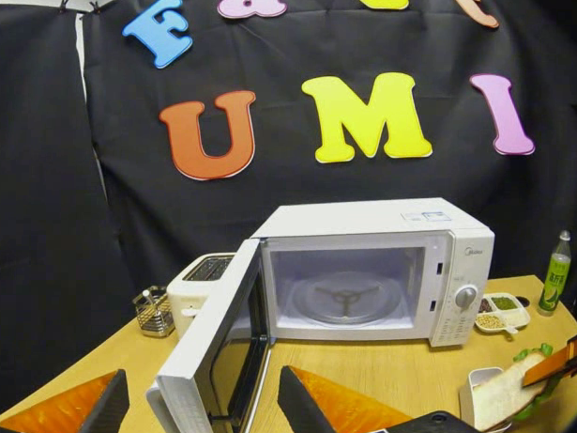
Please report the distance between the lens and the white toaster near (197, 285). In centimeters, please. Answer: 50.1 centimeters
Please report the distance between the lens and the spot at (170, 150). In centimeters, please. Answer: 87.0 centimeters
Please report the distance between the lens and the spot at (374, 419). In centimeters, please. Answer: 8.5 centimeters
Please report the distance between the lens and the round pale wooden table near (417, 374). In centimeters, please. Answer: 41.6 centimeters
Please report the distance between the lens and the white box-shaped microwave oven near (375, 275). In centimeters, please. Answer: 66.1 centimeters
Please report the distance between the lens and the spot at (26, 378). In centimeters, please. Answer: 52.4 centimeters
